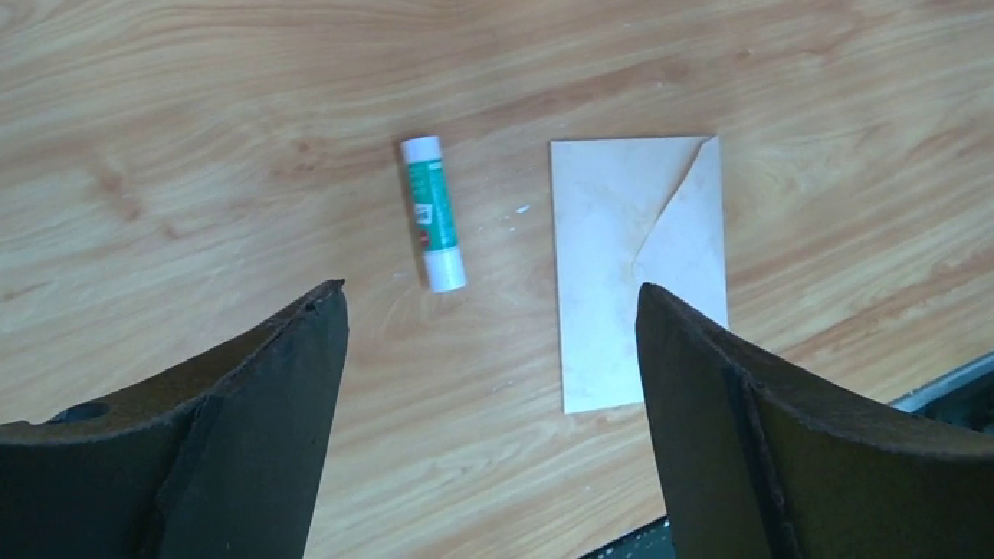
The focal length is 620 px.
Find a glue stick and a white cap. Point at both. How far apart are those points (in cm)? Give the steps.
Glue stick: at (420, 150), depth ≈ 32.5 cm
White cap: at (446, 268), depth ≈ 32.9 cm
Gap across the image ≈ 6.3 cm
Depth gap = 32.9 - 32.5 = 0.4 cm
Total distance = √(gap across the image² + depth gap²) = √(6.3² + 0.4²) = 6.3 cm
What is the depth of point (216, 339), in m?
0.318
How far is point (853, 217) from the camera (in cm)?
41.9
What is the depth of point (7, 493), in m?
0.045
